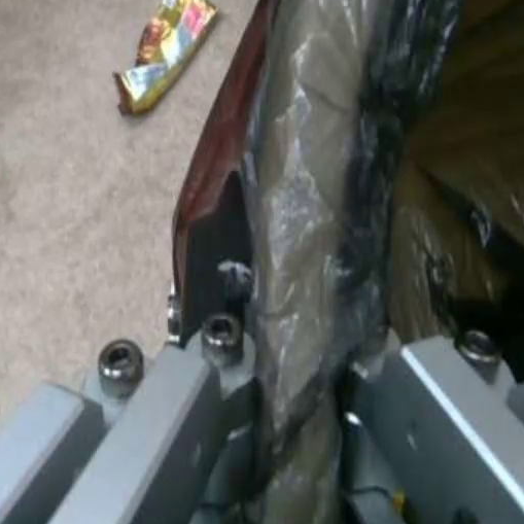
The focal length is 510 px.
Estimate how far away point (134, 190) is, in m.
0.565
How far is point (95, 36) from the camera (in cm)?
72.7
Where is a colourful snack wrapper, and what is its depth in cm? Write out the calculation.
Location: (173, 34)
Endpoints: (140, 40), (184, 69)
Span in the image = √((184 - 140)² + (69 - 40)²) = 53 px
Real span ≈ 6.5 cm
Depth = focal length × real span / span in the image = 510 × 6.5 / 53 = 62.5 cm
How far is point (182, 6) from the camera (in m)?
0.696
